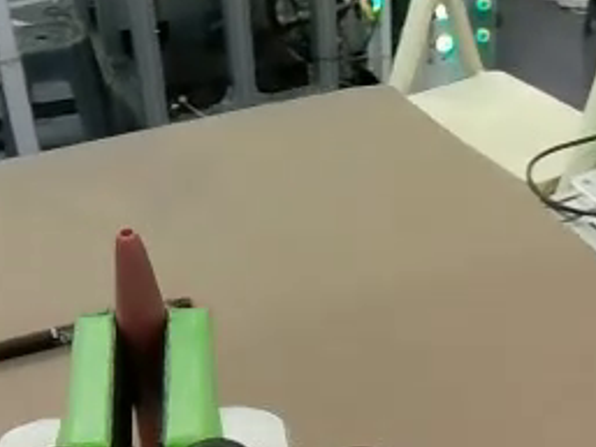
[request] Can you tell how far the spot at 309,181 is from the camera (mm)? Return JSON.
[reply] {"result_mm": 637}
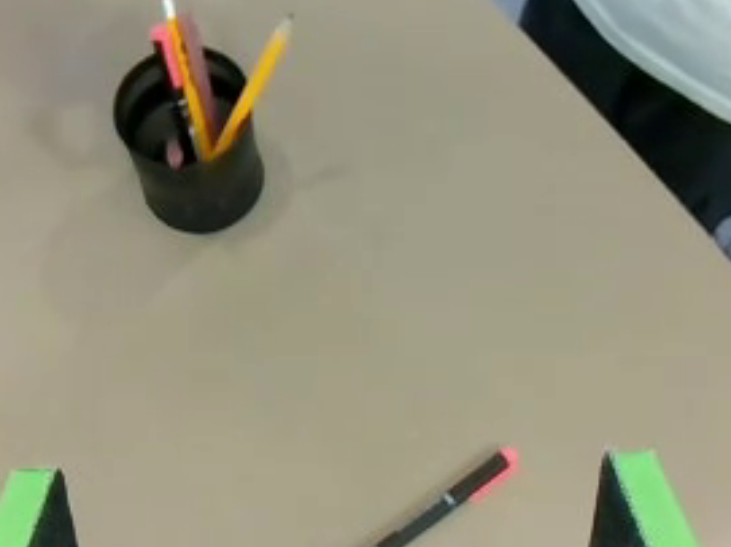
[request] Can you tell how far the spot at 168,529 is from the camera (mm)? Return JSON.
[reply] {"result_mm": 565}
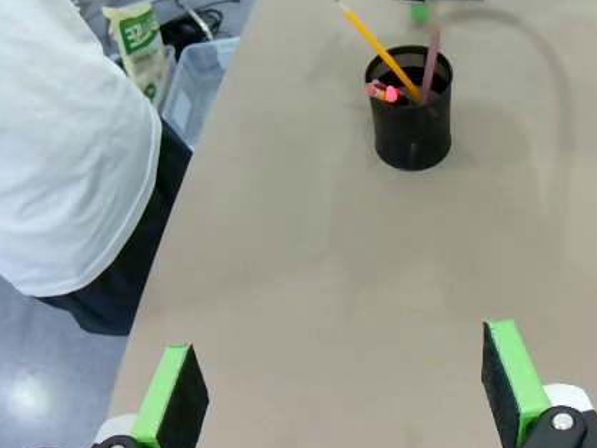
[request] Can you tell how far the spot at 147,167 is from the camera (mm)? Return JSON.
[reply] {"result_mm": 738}
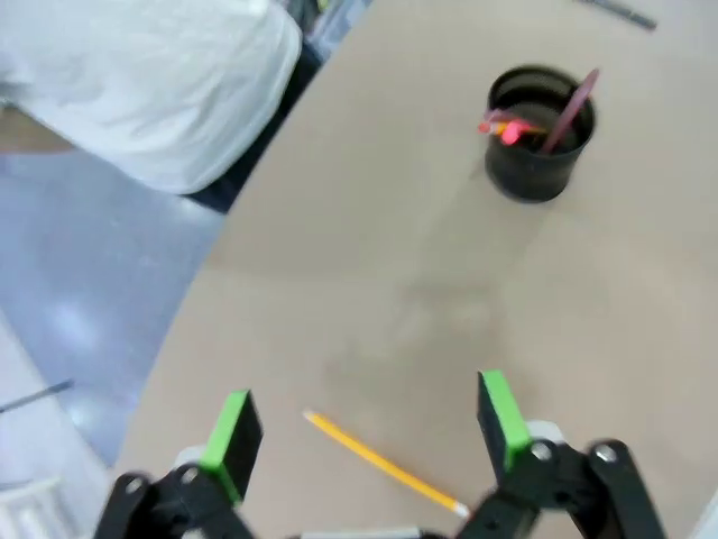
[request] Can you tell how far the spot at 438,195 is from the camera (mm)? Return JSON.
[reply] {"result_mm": 369}
